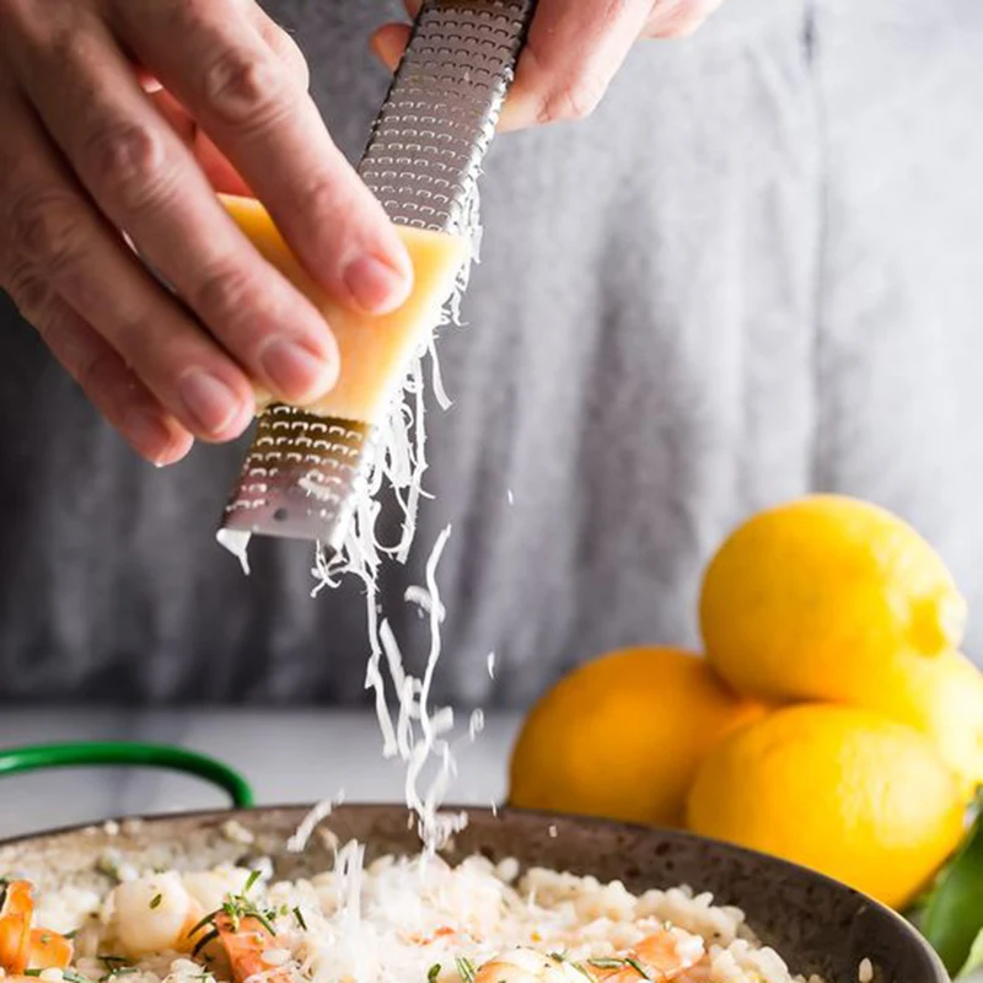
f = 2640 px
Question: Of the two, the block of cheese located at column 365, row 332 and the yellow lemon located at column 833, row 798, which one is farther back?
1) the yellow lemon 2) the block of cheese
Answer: 1

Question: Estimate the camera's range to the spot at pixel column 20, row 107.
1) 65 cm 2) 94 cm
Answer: 1

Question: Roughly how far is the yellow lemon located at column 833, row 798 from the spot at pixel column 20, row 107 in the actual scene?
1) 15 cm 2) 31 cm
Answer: 2

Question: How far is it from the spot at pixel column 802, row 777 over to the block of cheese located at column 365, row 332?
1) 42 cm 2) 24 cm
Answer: 2

